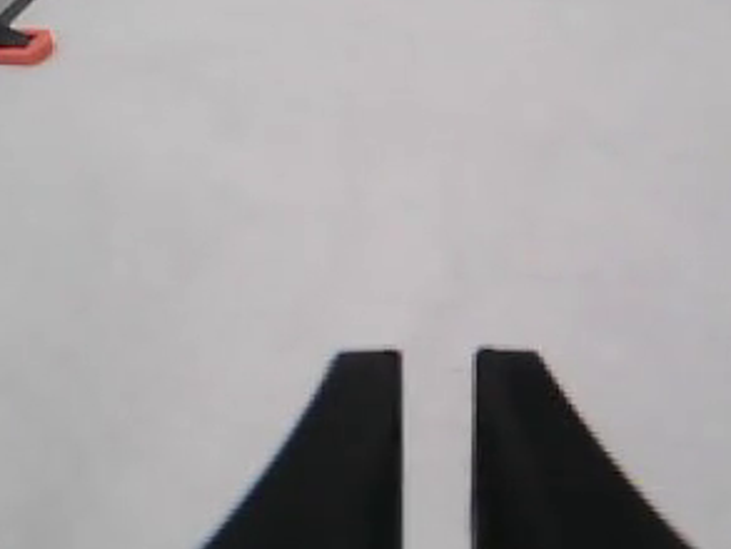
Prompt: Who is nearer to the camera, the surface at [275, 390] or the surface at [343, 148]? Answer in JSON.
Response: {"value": "surface at [275, 390]"}

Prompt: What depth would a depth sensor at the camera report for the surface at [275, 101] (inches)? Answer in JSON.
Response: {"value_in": 15.9}

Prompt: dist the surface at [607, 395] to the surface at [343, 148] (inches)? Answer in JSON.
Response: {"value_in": 4.8}

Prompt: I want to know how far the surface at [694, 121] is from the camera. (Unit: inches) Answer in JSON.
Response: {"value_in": 15.2}

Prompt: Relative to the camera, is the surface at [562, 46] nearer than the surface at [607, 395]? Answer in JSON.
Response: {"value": false}

